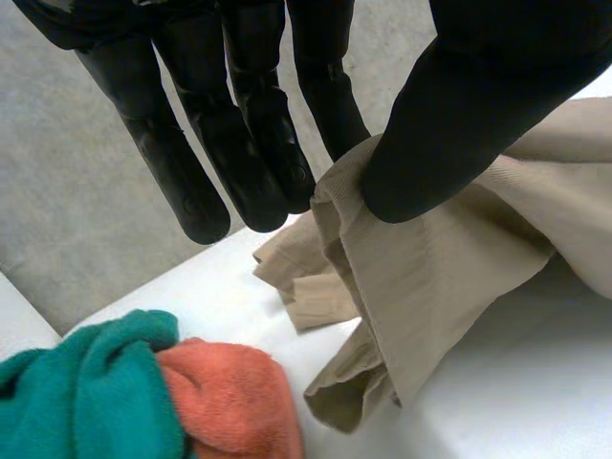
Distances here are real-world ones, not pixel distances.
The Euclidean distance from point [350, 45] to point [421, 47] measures 15.2 centimetres.
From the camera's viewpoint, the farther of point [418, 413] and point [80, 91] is point [80, 91].
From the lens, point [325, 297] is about 33.5 centimetres away.
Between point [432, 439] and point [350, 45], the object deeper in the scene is point [350, 45].
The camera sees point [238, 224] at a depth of 71.2 centimetres.
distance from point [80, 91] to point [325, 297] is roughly 52.8 centimetres
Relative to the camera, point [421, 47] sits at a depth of 73.6 centimetres.
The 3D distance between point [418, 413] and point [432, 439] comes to 1.8 centimetres.
